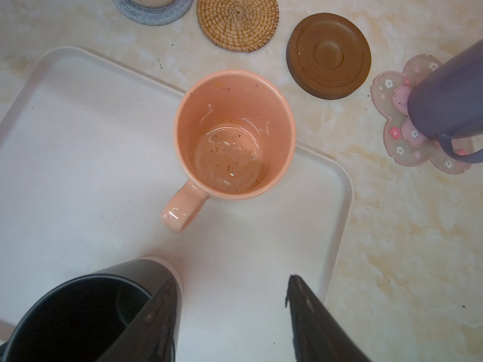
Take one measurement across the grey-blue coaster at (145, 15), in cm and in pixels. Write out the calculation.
Actual size ≈ 9.0 cm
Edges: (119, 11), (190, 6)
Size in pixels = √((190 − 119)² + (11 − 6)²) = 71 px
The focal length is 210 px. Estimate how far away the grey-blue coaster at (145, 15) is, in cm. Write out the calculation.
Distance from the camera = focal length × actual size ÷ size in pixels = 210 × 9.0 ÷ 71 = 26.6 cm
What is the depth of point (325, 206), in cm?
24.3
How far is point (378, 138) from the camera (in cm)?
26.8
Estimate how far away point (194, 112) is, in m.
0.172
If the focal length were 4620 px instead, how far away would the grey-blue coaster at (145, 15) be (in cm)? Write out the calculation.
Distance from the camera = focal length × actual size ÷ size in pixels = 4620 × 9.0 ÷ 71 = 585.6 cm
